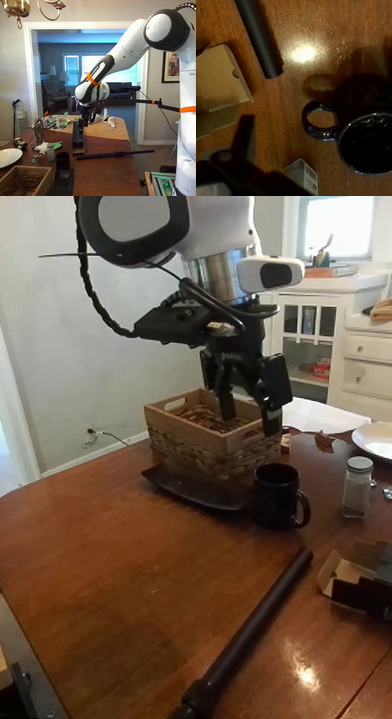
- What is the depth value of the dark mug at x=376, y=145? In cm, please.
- 37.5 centimeters
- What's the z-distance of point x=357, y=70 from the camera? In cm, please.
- 40.6 centimeters
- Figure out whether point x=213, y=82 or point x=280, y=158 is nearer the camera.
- Point x=213, y=82
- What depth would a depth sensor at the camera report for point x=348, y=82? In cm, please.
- 40.2 centimeters
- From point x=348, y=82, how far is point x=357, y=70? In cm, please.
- 1.9 centimeters
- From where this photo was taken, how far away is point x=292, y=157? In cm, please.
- 47.6 centimeters
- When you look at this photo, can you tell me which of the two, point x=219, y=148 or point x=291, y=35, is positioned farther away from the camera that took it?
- Point x=219, y=148
